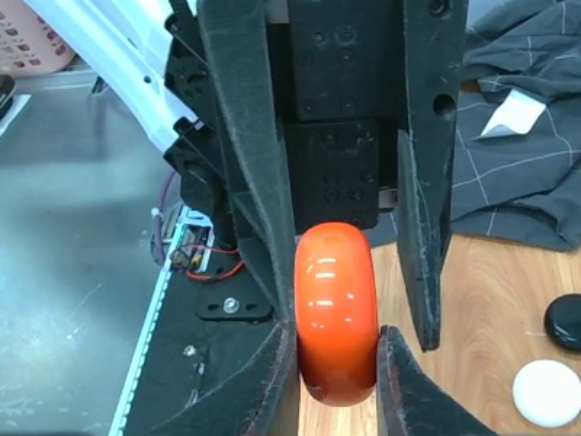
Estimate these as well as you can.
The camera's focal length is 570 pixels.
**From where this photo was taken, how far away is the orange disc seen at 333,275?**
5.2 inches.

**gripper aperture needed for the orange disc seen at 333,275?**
0.7 inches.

